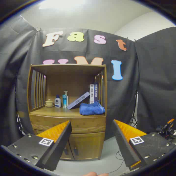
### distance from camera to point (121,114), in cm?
96.8 centimeters.

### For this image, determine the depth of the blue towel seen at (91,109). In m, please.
0.493 meters.

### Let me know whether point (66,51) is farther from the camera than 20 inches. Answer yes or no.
Yes.

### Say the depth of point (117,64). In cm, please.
97.3 centimeters.

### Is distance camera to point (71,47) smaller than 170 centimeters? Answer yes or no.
Yes.

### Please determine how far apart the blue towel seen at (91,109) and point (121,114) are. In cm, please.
68.7 centimeters.

